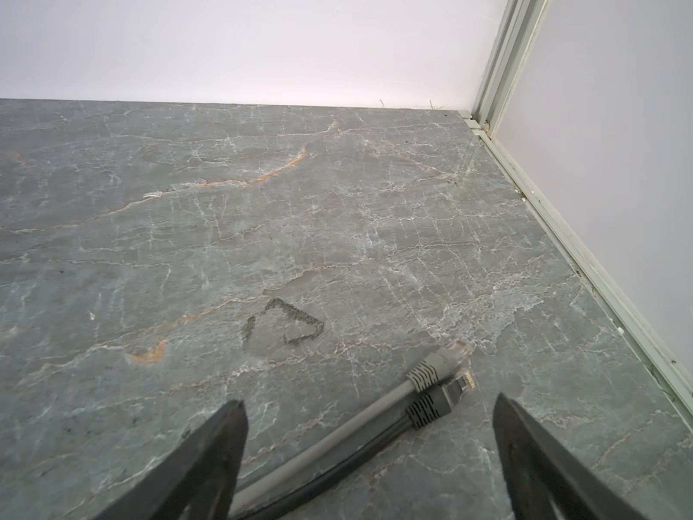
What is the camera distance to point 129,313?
19.5 cm

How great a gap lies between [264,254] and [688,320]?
311mm

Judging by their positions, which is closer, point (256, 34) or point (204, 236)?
point (204, 236)

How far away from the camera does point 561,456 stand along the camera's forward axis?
6.4cm

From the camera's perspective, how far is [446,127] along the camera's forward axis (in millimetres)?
365

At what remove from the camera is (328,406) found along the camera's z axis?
164 millimetres

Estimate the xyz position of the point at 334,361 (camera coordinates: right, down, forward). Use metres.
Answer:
(-0.006, 0.057, 0.179)

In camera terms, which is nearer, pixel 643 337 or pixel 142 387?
pixel 142 387

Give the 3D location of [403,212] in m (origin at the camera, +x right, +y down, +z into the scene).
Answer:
(0.053, -0.041, 0.263)

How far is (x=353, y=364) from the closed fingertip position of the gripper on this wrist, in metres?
0.08

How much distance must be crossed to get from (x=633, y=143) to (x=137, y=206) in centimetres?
42.2

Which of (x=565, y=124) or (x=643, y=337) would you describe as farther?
(x=565, y=124)

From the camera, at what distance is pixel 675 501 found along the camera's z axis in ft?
0.45

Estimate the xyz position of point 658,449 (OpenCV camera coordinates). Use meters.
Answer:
(0.174, 0.099, 0.152)

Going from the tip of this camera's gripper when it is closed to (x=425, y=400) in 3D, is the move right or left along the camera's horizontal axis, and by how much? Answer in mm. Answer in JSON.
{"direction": "right", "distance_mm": 37}

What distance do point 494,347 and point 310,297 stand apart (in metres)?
0.13

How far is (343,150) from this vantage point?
1.055ft

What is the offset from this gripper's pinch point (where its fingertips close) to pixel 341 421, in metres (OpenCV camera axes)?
(-0.009, 0.033, 0.063)

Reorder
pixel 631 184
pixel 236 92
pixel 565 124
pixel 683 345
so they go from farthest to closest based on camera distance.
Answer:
pixel 236 92
pixel 565 124
pixel 631 184
pixel 683 345

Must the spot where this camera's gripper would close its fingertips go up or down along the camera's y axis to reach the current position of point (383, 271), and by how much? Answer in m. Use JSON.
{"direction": "up", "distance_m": 0.040}

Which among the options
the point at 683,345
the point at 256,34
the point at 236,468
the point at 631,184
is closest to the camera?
the point at 236,468

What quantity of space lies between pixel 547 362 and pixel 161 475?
20.4 centimetres

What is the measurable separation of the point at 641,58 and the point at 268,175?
34.3cm

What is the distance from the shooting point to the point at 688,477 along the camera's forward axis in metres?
0.14

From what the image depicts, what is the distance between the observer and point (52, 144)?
0.990 feet

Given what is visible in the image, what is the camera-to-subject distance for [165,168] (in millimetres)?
287

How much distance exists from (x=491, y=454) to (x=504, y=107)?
39.8cm
